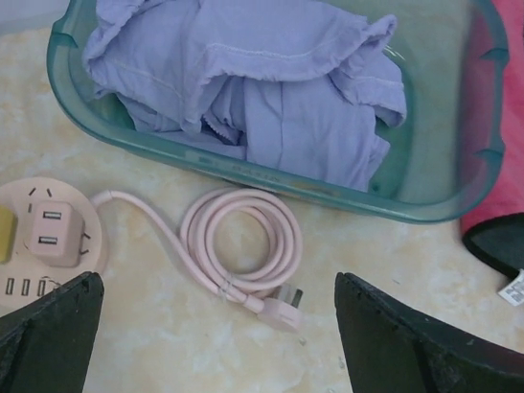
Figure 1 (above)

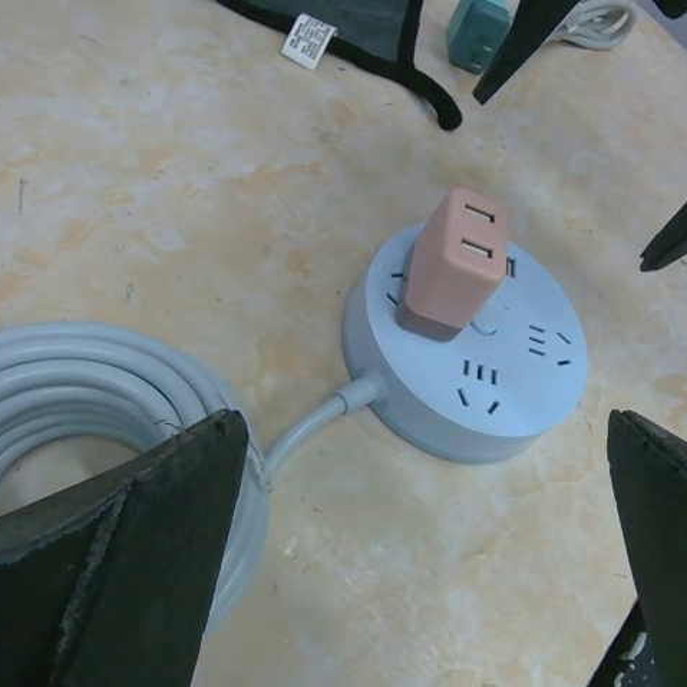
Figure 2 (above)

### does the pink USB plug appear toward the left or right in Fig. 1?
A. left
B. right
A.

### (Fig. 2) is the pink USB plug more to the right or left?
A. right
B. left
A.

